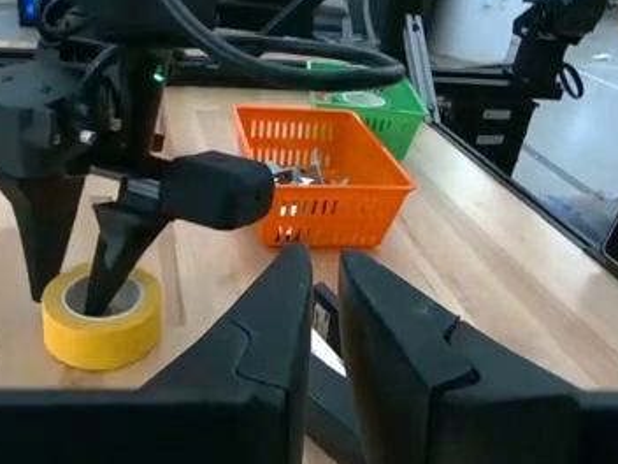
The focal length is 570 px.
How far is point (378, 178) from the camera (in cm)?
44.4
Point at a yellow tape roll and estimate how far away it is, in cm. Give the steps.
Pixel: (99, 343)
Edges: (43, 317), (160, 317)
Span in the image = 160 - 43 = 117 px
True span ~ 5.8 cm
Distance from the camera = focal length * true span / span in the image = 570 * 5.8 / 117 = 28.3 cm
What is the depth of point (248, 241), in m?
0.412
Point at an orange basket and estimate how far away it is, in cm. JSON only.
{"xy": [325, 213], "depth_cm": 39.0}
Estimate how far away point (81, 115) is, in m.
0.242
